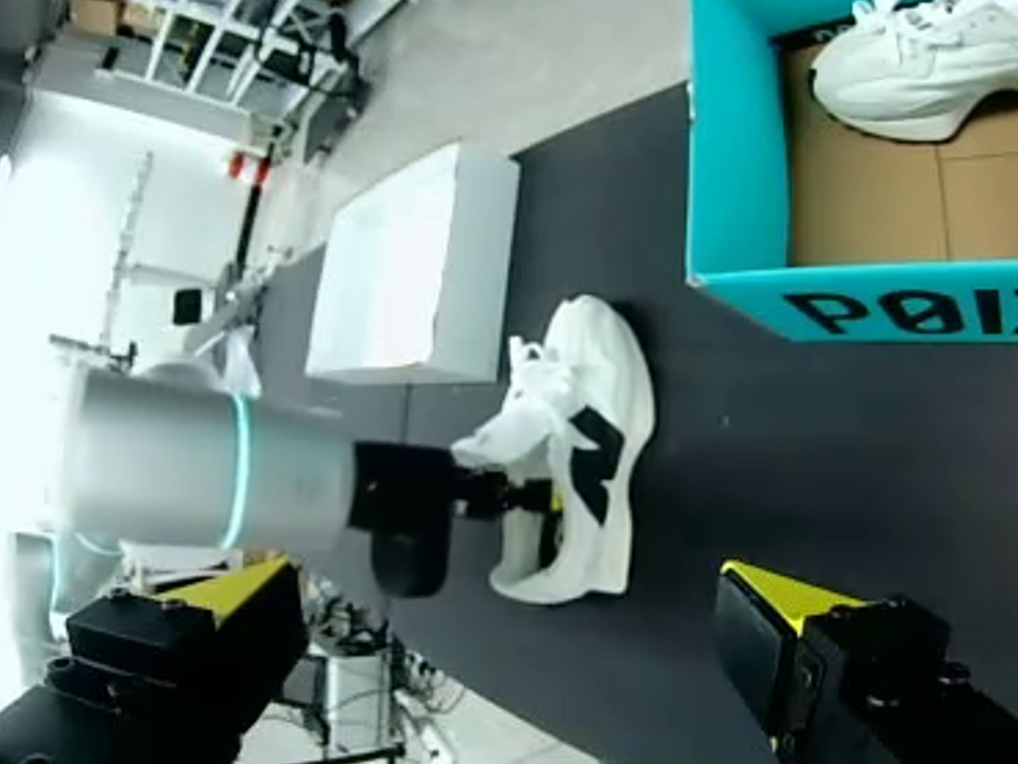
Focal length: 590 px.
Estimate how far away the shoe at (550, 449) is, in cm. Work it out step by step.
Actual span ≈ 27.9 cm
Opposite edges: (526, 599), (576, 299)
Span in pixels = √((576 − 526)² + (599 − 299)²) = 304 px
Distance = focal length × actual span ÷ span in pixels = 590 × 27.9 ÷ 304 = 54.1 cm
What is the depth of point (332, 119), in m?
3.53
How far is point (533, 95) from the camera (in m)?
2.07
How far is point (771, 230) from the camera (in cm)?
41.4
